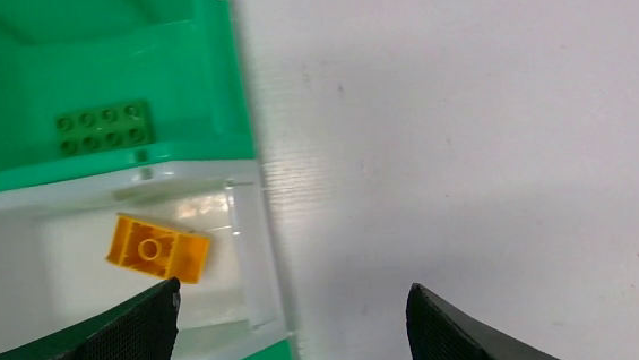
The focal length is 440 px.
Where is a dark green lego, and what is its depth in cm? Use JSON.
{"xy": [104, 129], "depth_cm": 30.5}
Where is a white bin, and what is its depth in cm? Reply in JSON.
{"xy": [5, 280], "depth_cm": 27.7}
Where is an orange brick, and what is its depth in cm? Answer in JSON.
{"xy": [157, 248], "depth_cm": 27.9}
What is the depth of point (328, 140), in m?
0.318
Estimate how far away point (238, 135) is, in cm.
27.9
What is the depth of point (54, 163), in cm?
24.2
